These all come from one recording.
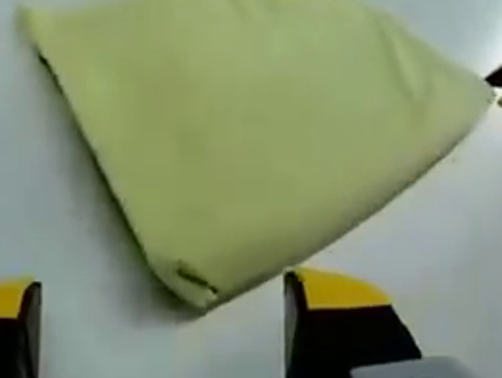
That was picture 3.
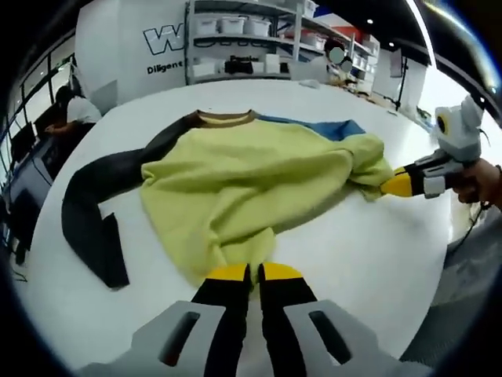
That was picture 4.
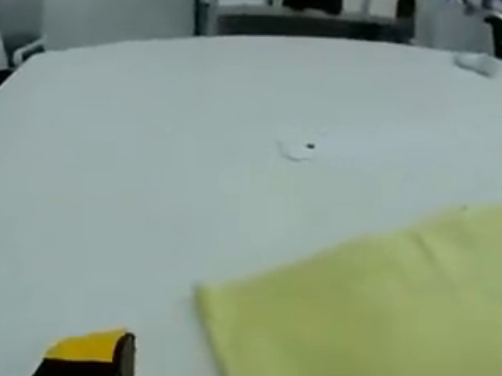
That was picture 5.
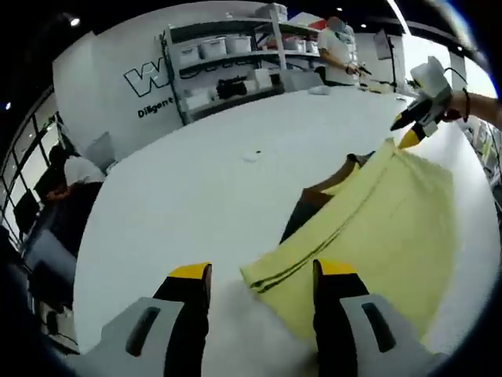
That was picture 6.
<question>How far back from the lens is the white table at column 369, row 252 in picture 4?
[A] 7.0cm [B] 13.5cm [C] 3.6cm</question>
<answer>B</answer>
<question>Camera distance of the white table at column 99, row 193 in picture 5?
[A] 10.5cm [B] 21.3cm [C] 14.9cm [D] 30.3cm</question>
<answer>D</answer>
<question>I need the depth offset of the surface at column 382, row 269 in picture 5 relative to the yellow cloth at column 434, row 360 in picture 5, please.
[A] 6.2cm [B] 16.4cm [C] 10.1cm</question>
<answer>A</answer>
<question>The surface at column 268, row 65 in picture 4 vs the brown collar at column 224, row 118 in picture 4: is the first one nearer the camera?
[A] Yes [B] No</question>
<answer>B</answer>
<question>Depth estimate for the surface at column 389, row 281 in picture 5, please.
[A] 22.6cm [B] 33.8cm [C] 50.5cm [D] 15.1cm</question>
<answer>A</answer>
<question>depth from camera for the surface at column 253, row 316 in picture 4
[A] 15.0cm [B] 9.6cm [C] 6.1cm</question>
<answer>B</answer>
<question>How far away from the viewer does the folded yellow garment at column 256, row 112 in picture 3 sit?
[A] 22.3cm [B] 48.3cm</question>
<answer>A</answer>
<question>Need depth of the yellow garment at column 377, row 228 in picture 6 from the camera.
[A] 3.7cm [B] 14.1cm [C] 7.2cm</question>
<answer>B</answer>
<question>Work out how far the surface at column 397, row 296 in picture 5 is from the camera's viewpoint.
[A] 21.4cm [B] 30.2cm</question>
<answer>A</answer>
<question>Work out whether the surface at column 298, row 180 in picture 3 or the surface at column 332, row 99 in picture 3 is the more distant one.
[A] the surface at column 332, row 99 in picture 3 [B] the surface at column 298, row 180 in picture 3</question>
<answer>A</answer>
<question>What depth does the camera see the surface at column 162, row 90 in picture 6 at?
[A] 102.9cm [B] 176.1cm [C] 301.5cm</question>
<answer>B</answer>
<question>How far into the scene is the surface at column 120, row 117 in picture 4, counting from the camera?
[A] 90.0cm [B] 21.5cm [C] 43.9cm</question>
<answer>C</answer>
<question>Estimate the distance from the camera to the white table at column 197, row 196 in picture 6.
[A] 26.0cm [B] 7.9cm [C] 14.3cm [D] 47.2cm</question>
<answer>A</answer>
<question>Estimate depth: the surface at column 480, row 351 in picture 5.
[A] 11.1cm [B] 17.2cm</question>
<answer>B</answer>
